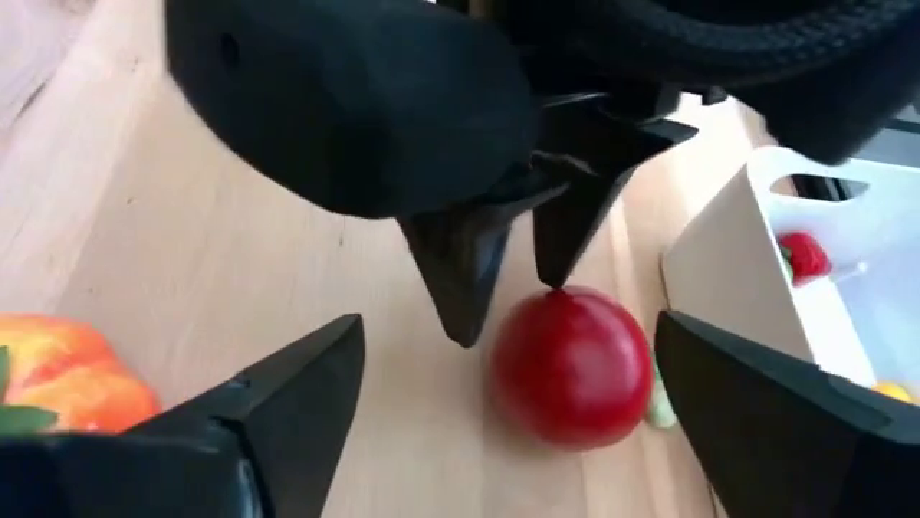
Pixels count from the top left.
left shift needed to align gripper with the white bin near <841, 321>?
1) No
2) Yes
1) No
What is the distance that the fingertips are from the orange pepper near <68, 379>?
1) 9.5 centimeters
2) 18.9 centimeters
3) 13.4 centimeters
3) 13.4 centimeters
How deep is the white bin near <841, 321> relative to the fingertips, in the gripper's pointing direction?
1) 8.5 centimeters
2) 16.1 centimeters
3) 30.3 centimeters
2) 16.1 centimeters
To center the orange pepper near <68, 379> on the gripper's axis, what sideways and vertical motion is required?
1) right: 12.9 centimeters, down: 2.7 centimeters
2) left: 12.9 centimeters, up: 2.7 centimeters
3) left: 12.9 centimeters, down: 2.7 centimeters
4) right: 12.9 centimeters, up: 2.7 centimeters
3) left: 12.9 centimeters, down: 2.7 centimeters
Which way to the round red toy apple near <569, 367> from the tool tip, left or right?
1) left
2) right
2) right
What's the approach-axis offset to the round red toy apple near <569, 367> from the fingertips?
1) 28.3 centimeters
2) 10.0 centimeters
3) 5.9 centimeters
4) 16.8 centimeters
3) 5.9 centimeters
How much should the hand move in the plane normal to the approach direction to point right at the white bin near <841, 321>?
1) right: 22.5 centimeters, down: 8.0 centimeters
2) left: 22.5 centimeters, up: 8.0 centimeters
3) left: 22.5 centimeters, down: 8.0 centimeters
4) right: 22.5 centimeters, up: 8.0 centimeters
1) right: 22.5 centimeters, down: 8.0 centimeters
